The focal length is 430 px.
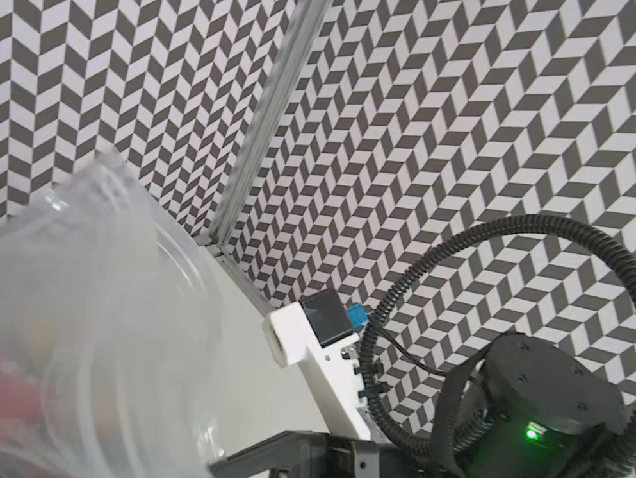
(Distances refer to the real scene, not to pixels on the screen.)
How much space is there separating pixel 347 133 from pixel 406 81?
106 millimetres

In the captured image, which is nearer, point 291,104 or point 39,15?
point 39,15

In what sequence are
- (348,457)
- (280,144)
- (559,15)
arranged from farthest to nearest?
(280,144) > (559,15) > (348,457)

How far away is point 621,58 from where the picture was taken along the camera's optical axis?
0.495m

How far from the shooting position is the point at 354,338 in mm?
268

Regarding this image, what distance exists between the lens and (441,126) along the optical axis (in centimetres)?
59.4

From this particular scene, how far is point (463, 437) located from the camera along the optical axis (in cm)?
22.3

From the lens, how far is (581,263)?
56.4 centimetres

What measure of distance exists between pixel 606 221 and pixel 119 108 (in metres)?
0.577

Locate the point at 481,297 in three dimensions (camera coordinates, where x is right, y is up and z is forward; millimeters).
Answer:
(221, -78, 633)

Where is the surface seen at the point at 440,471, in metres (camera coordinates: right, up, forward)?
(0.066, -0.120, 0.240)

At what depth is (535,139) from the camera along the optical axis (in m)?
0.547

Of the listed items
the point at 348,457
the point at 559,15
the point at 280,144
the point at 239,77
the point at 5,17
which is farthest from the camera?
the point at 280,144

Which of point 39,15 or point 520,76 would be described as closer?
point 39,15

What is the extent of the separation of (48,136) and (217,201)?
37.3 centimetres

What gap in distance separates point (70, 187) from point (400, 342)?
0.532 metres

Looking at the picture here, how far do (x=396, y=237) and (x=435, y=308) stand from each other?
11.6 cm

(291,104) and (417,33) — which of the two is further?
(291,104)

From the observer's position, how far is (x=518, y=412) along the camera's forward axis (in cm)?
21.1

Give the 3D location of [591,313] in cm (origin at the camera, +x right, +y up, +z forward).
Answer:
(32.5, -8.6, 56.8)

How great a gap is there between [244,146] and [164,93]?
20.9cm

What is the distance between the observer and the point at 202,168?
2.318 feet

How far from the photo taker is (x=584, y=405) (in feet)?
0.723
